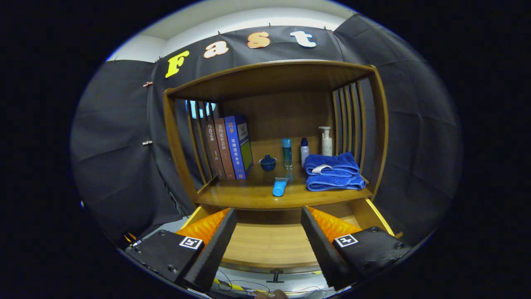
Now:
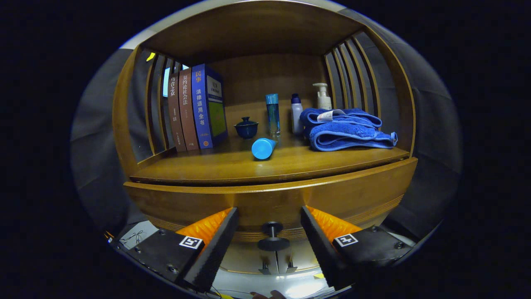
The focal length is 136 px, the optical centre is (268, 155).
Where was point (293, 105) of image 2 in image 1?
[302, 148]
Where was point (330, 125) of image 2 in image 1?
[318, 178]
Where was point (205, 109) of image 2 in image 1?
[239, 153]
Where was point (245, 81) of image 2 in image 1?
[266, 120]
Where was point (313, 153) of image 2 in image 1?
[308, 192]
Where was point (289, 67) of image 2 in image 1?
[301, 107]
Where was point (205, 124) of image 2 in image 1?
[239, 164]
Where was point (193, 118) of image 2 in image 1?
[231, 159]
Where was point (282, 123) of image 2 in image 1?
[294, 155]
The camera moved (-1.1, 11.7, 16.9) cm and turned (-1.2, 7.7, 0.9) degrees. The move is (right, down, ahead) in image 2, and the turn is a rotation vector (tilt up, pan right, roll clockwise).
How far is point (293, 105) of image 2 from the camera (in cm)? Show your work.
Match in image 1: (302, 148)
Lens distortion: too large to triangulate
Depth by eye ≈ 36.3 cm
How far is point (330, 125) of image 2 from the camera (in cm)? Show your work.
Match in image 1: (318, 178)
Lens distortion: too large to triangulate
Depth by eye ≈ 20.2 cm
